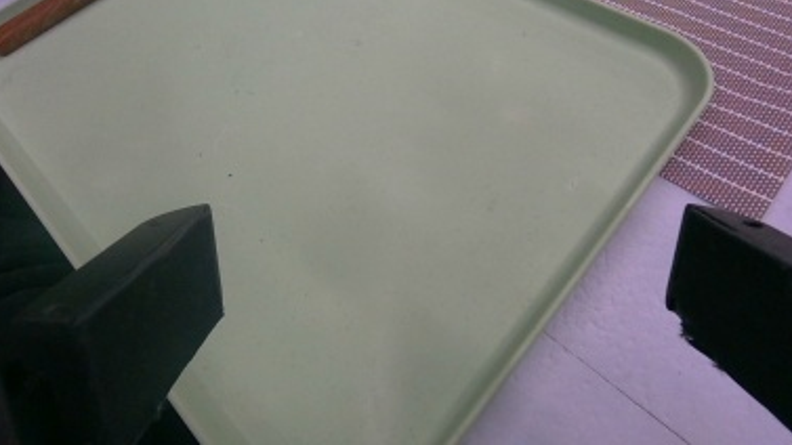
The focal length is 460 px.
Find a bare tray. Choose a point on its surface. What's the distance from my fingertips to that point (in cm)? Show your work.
Where the fingertips would meet: pixel (436, 219), depth ≈ 11.2 cm
Bare tray: pixel (398, 152), depth ≈ 22.0 cm
Forward = object depth − fingertip depth = 22.0 − 11.2 = 10.8 cm
Right of the fingertips ≈ -1.0 cm
Down from the fingertips ≈ -2.6 cm
Total distance = √(forward² + right² + down²) = √(10.8² + (-1.0)² + (-2.6)²) = 11.2 cm
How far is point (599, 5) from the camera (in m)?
0.238
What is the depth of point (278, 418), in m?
0.166
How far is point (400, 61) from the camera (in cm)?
24.9
